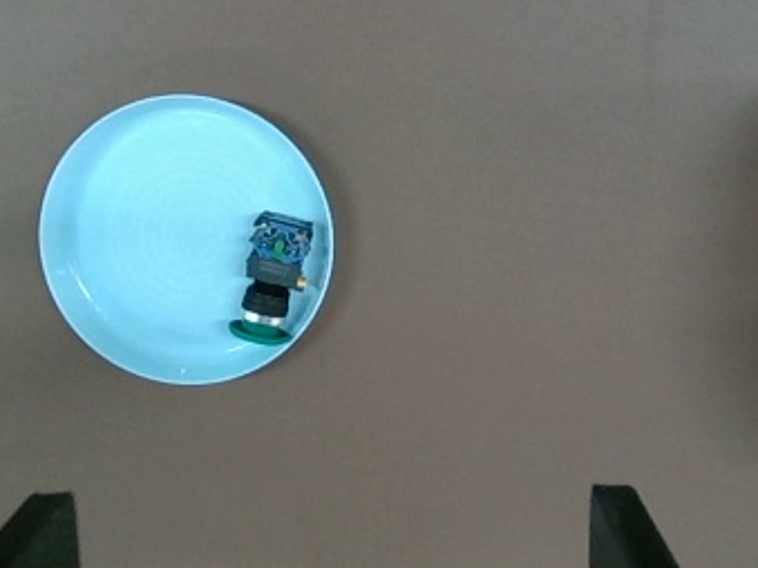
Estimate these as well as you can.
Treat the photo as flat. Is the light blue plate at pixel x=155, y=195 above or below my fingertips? above
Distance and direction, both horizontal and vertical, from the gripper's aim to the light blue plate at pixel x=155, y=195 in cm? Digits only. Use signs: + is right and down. (-14.3, -1.6)
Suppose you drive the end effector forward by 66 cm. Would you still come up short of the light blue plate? no
